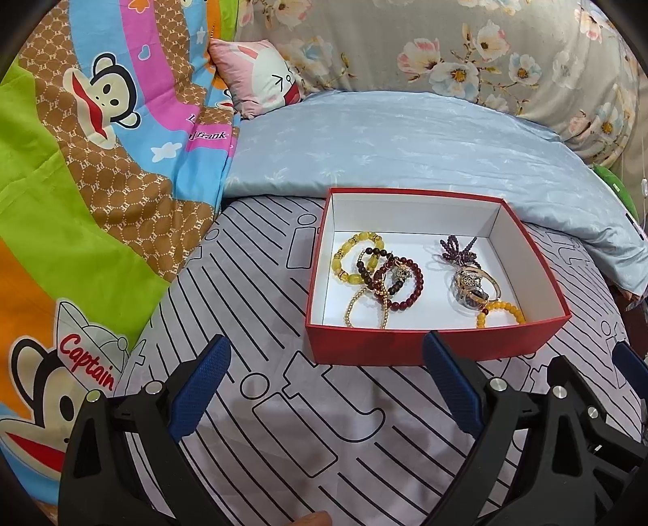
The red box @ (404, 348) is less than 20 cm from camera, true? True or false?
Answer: true
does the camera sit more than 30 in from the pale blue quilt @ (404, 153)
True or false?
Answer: false
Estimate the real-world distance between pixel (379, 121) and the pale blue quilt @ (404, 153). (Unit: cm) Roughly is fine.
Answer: 23 cm
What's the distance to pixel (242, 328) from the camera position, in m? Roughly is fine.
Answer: 0.23 m
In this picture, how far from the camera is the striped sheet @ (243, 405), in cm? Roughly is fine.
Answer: 18 cm
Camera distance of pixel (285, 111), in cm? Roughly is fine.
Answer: 72 cm
